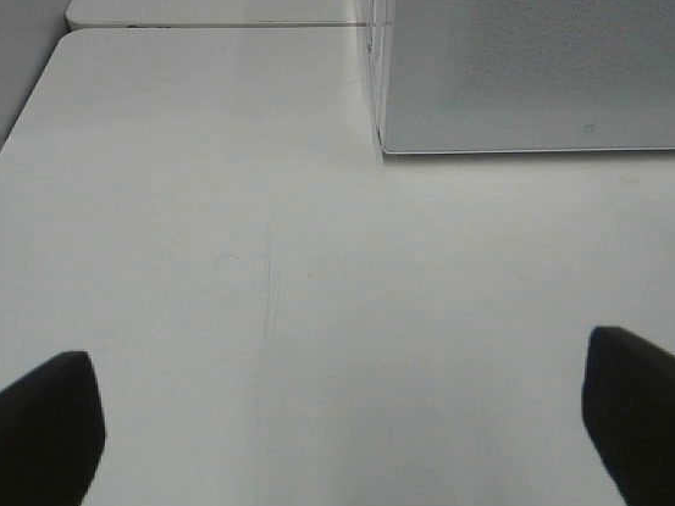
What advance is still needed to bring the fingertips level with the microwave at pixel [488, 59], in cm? Something like 37.2 cm.
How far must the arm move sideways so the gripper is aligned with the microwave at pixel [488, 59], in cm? It's 11.5 cm right.
